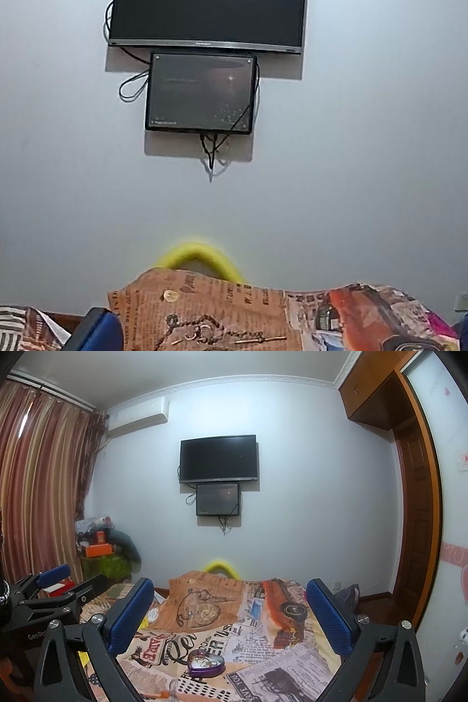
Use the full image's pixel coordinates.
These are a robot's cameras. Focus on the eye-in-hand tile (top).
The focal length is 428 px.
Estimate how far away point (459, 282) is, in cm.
186.0
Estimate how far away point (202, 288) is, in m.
0.954
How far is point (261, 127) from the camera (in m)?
1.620
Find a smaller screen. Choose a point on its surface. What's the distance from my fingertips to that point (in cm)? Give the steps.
Where the fingertips would meet: pixel (291, 304), depth ≈ 13.1 cm
Smaller screen: pixel (201, 92), depth ≈ 149.7 cm
Forward = object depth − fingertip depth = 149.7 − 13.1 = 136.6 cm
Right of the fingertips ≈ -32.8 cm
Down from the fingertips ≈ -40.1 cm
Total distance = √(forward² + right² + down²) = √(136.6² + (-32.8)² + (-40.1)²) = 146.1 cm
